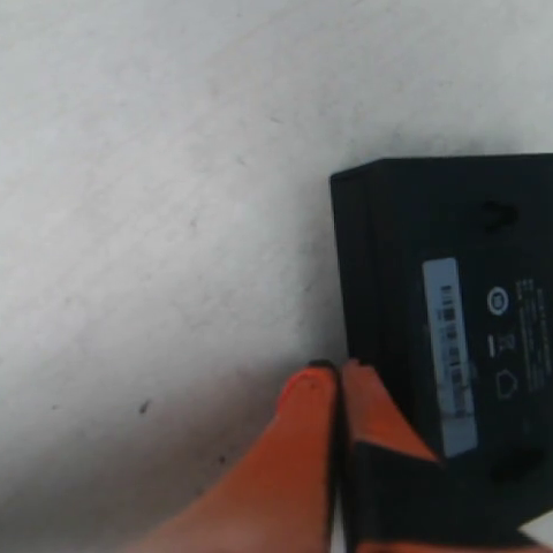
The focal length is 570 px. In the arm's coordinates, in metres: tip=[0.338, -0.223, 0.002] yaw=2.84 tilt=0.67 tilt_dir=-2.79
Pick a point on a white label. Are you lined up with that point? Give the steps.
White label: pixel (449, 351)
Spot straight below the gripper: (312, 390)
Gap right in the picture ≈ 0.018 m
Gap up in the picture ≈ 0.011 m
Picture right, in the arm's axes = (cos(yaw), sin(yaw)) = (cos(2.84), sin(2.84)) = (-0.955, 0.297)
Picture up, in the arm's axes = (-sin(yaw), cos(yaw)) = (-0.297, -0.955)
Move = gap right × picture right + gap up × picture up = 0.018 × (-0.955, 0.297) + 0.011 × (-0.297, -0.955) = (-0.020, -0.005) m
Goal = tip + move = (0.338, -0.223) + (-0.020, -0.005) = (0.318, -0.228) m
Length of the move = √((-0.020)² + (-0.005)²) = 0.021 m
Lined up (within 0.02 m)? 0.021 ≥ 0.02, so no
